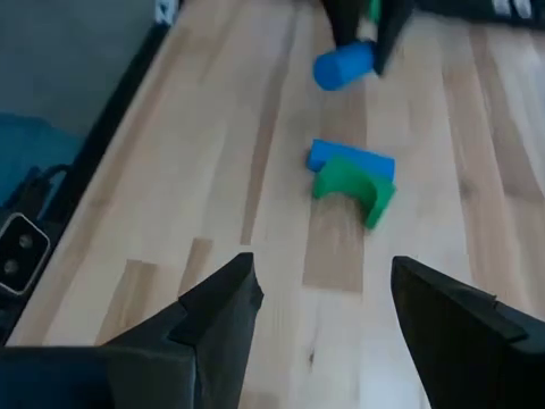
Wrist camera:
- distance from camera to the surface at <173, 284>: 0.269 m
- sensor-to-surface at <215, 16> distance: 0.451 m
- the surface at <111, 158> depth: 0.328 m
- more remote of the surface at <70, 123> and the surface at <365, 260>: The surface at <70, 123>
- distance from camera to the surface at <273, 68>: 0.405 m
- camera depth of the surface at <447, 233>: 0.302 m
